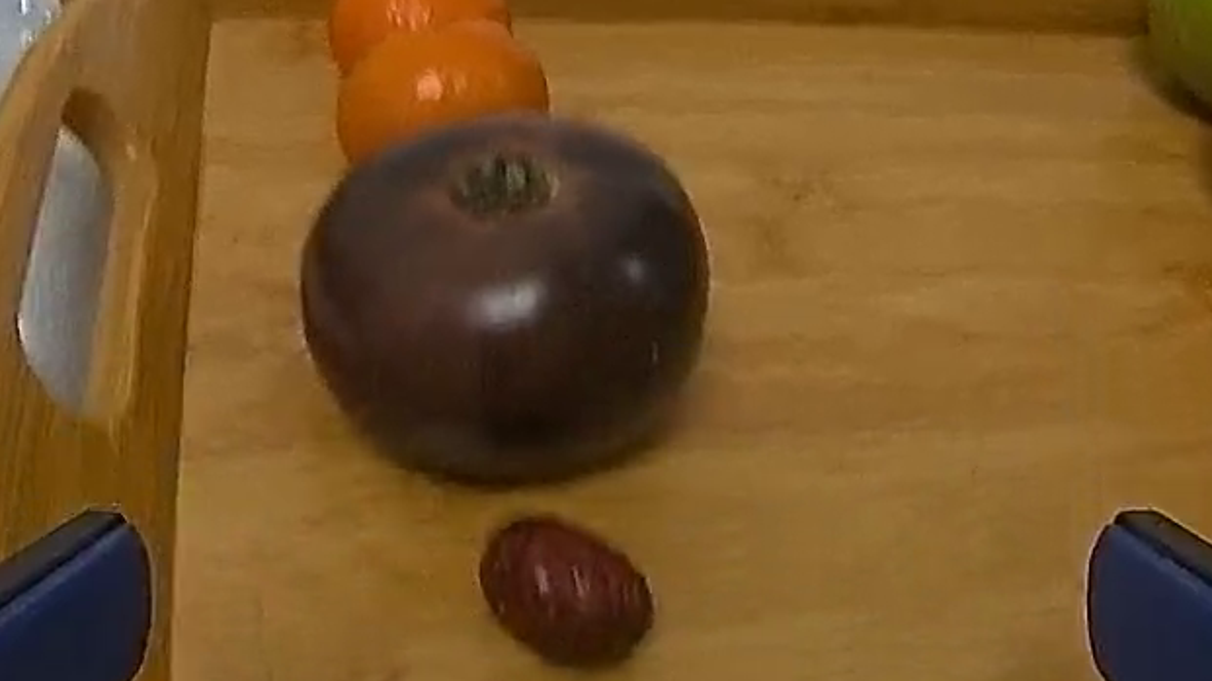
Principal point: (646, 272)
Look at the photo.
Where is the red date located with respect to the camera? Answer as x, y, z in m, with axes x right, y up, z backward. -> (-0.008, -0.058, -0.194)
